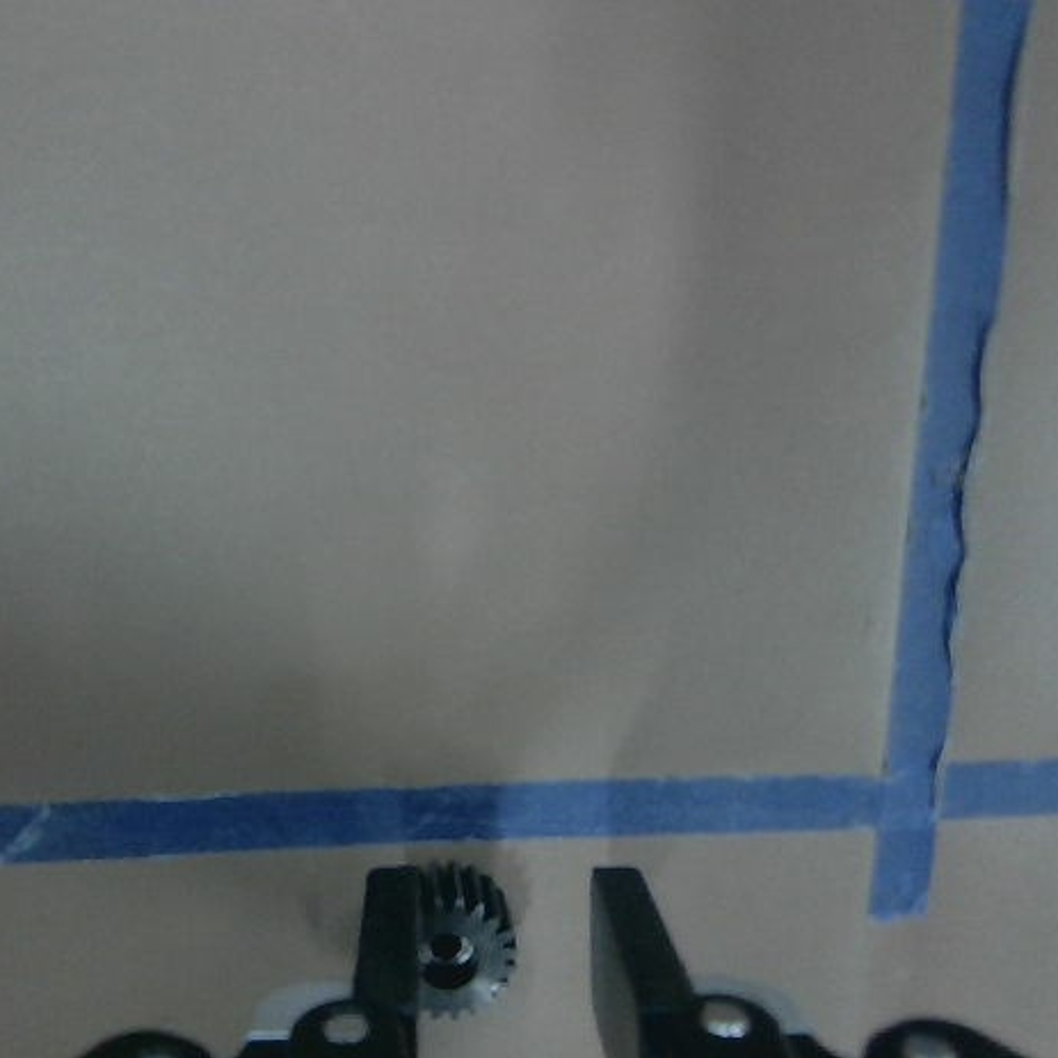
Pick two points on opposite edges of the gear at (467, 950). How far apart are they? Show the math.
True size: about 2.1 cm
Edges: (467, 867), (467, 1011)
Size in pixels = 1011 - 867 = 144 px
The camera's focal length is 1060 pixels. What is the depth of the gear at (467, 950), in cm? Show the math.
Distance from the camera = focal length * true size / size in pixels = 1060 * 2.1 / 144 = 15.5 cm
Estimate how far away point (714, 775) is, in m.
0.167
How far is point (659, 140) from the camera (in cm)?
14.4
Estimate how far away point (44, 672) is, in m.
0.158
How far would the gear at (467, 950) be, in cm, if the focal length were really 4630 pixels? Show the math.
Distance from the camera = focal length * true size / size in pixels = 4630 * 2.1 / 144 = 67.5 cm
